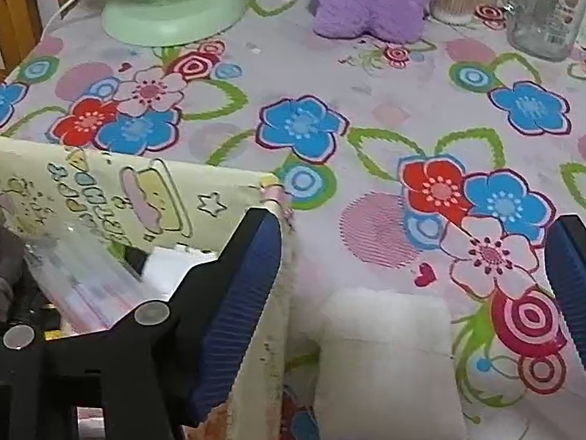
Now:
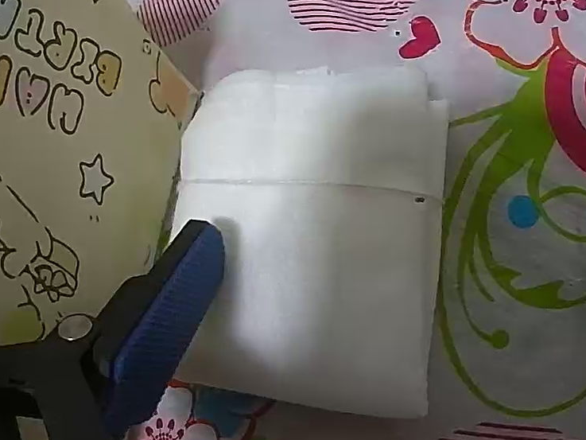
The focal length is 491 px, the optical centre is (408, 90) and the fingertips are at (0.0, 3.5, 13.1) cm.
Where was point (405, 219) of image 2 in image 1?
[442, 365]
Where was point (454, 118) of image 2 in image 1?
[451, 321]
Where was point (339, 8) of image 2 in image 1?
[375, 249]
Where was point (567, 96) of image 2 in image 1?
[502, 314]
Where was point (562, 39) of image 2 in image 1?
[499, 285]
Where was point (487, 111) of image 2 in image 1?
[463, 318]
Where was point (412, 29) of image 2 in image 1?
[420, 270]
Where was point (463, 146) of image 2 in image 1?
[454, 333]
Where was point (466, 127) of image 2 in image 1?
[455, 325]
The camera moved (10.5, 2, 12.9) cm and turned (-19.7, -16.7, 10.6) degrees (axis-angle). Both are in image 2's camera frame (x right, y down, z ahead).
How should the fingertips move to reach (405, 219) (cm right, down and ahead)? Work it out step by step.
Match in image 1: (442, 365)
Lens distortion: large, but it has little effect on this depth
Corrected for the turn = (442, 365) rotated by (19.7, 16.7, -10.6) degrees = (614, 161)
Shift in x = 614 - 405 = 209 px
Pixels from centre = 614 - 408 = 206 px
Depth = (focal length * move right - pixels from centre * move ahead) / shift = (491 * 10.5 - 206 * 12.9) / 209 = (5155.5 - 2657.4) / 209 = 2498.1 / 209 = 12.0 cm
Right of the camera = (x - centre x) * depth / focal length = (405 - 408) * 12.0 / 491 = -0.1 cm
Down from the camera = (y - centre y) * depth / focal length = (219 - 90) * 12.0 / 491 = 3.2 cm
From the fingertips = (right, down, depth) - fingertips = (-0.1, 3.2, 12.0) - (0.0, 3.5, 13.1) = (-0.1, -0.3, -1.1) cm
If I closed now, would that point be between the fingertips? yes
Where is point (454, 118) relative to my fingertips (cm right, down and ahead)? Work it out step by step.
Match in image 1: (451, 321)
Lens distortion: large, but it has little effect on this depth
Corrected for the turn = (451, 321) rotated by (19.7, 16.7, -10.6) degrees = (620, 122)
Shift in x = 620 - 454 = 166 px
Pixels from centre = 620 - 408 = 212 px
Depth = (focal length * move right - pixels from centre * move ahead) / shift = (491 * 10.5 - 212 * 12.9) / 166 = (5155.5 - 2734.8) / 166 = 2420.7 / 166 = 14.6 cm
Right of the camera = (x - centre x) * depth / focal length = (454 - 408) * 14.6 / 491 = 1.4 cm
Down from the camera = (y - centre y) * depth / focal length = (118 - 90) * 14.6 / 491 = 0.8 cm
From the fingertips = (right, down, depth) - fingertips = (1.4, 0.8, 14.6) - (0.0, 3.5, 13.1) = (1.4, -2.7, 1.5) cm
If I closed now, would that point be between the fingertips? no
